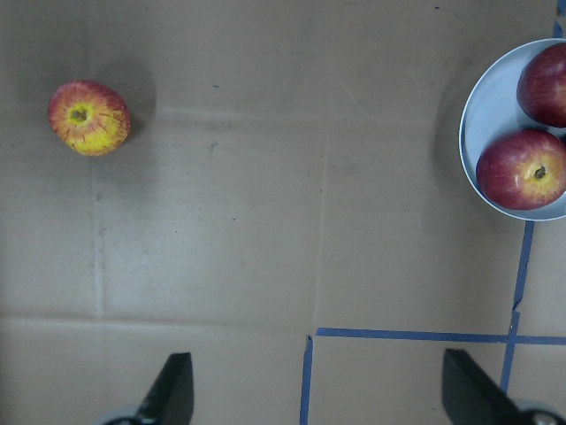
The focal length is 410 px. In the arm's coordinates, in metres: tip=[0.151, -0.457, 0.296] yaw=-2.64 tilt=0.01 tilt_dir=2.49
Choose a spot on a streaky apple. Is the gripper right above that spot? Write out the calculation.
Streaky apple: pixel (522, 168)
Spot straight below the gripper: (296, 235)
Offset right in the picture: about 0.207 m
Offset up in the picture: about 0.070 m
Picture right, in the arm's axes = (cos(yaw), sin(yaw)) = (cos(-2.64), sin(-2.64)) = (-0.877, -0.481)
Picture up, in the arm's axes = (-sin(yaw), cos(yaw)) = (0.481, -0.877)
Move = offset right * picture right + offset up * picture up = 0.207 * (-0.877, -0.481) + 0.070 * (0.481, -0.877) = (-0.148, -0.161) m
Goal = tip + move = (0.151, -0.457) + (-0.148, -0.161) = (0.003, -0.618) m
Distance to move = sqrt((-0.148)^2 + (-0.161)^2) = 0.219 m
Lined up (within 0.02 m)? 0.219 >= 0.02, so no
